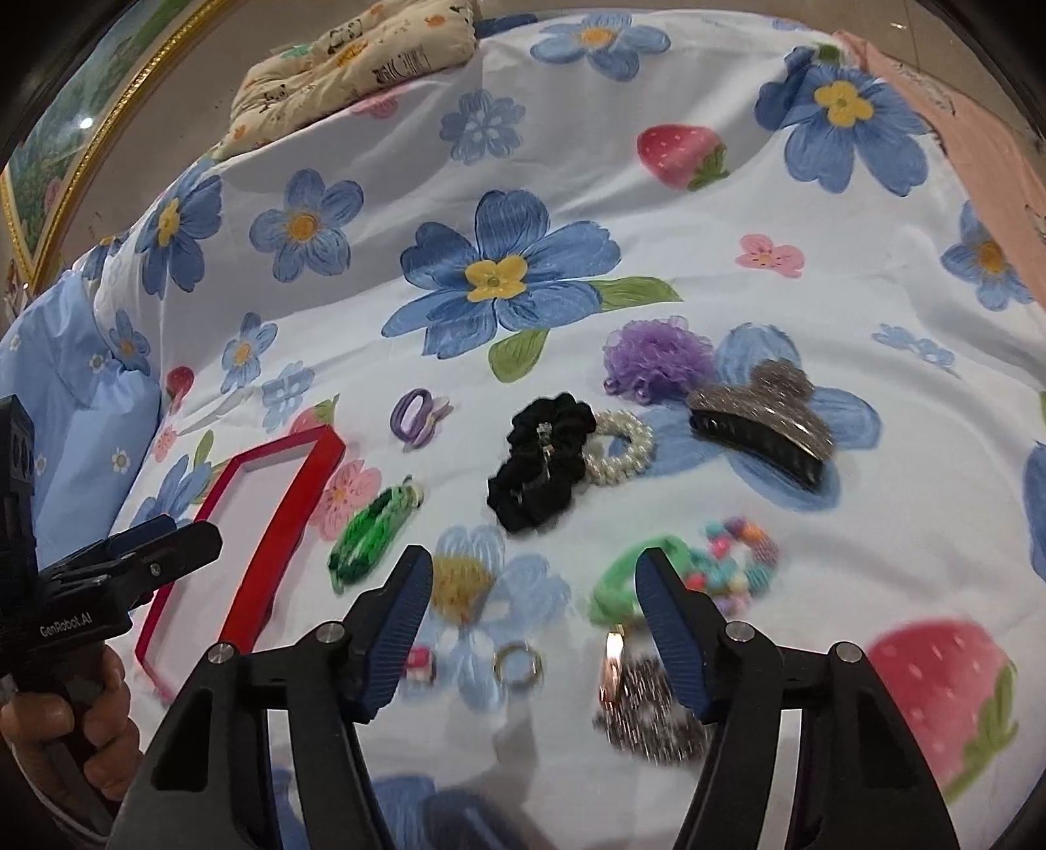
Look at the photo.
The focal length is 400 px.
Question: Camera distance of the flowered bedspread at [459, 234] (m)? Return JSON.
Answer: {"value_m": 0.470}

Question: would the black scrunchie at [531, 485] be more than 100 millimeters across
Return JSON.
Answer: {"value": false}

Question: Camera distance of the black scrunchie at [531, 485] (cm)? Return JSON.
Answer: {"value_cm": 24.0}

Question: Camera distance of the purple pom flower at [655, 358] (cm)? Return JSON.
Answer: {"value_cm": 28.2}

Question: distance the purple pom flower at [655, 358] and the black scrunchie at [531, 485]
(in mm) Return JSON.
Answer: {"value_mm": 134}

